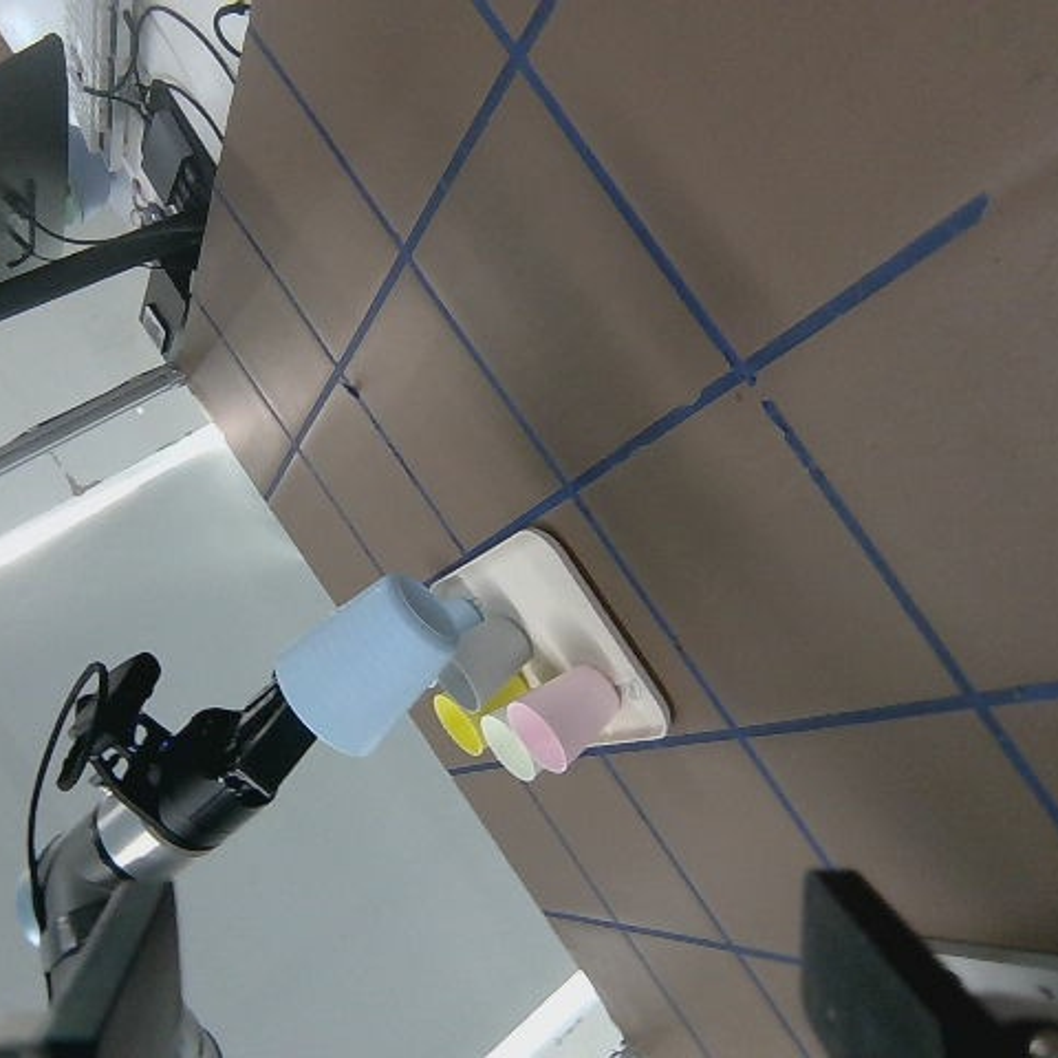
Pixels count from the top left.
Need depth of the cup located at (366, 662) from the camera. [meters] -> 0.624 m
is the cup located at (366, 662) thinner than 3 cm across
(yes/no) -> No
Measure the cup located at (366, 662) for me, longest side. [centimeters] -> 11.0 cm
